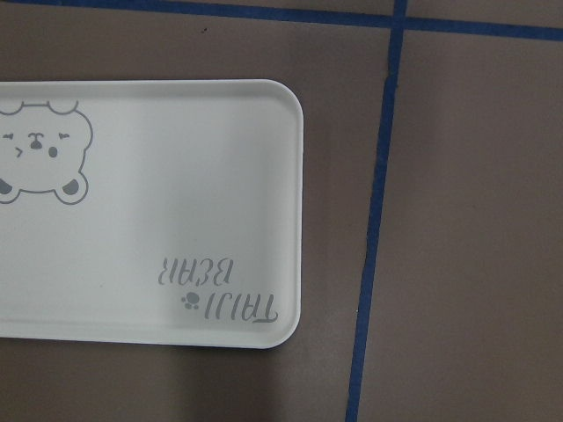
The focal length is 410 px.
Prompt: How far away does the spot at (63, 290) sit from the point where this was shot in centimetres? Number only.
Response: 36.0

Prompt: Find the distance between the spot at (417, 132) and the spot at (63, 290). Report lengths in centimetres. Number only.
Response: 33.4

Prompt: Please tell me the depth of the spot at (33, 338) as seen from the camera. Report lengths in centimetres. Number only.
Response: 36.4

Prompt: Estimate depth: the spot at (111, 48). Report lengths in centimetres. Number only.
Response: 34.6

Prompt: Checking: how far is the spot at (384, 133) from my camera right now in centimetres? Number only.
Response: 33.4

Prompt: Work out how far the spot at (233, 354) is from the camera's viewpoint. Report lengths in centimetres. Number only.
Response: 35.3

